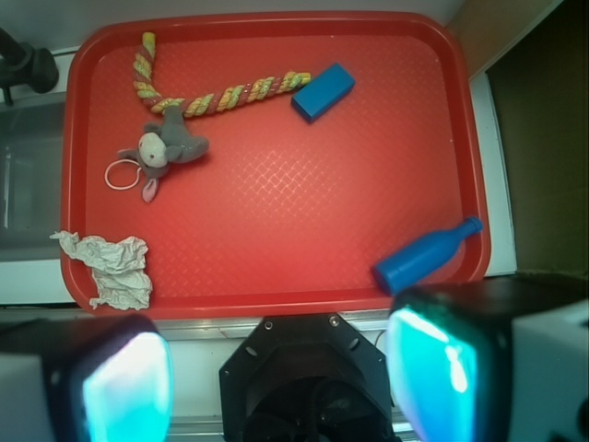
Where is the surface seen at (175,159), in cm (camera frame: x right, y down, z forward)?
(-9.6, -6.0, 27.6)

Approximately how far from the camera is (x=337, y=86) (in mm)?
295

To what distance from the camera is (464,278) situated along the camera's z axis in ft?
0.932

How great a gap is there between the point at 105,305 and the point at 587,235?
0.422 metres

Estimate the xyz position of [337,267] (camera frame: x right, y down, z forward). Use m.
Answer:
(0.055, 0.040, 0.290)

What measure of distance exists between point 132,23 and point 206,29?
0.263 feet

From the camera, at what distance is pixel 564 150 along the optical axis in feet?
0.763

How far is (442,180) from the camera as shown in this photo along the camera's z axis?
0.988 ft

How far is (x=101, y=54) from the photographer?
0.305m

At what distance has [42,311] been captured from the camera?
0.287 metres

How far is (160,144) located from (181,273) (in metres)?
0.121

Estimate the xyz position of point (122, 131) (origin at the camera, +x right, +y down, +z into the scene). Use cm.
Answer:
(-15.9, -9.5, 29.9)

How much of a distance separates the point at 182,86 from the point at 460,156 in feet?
0.954

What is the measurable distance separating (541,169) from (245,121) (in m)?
0.282

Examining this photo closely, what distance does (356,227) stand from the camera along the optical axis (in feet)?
0.966

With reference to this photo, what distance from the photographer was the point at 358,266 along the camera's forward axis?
291 millimetres

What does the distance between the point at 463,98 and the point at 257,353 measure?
1.042 feet

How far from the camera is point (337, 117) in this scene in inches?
11.98
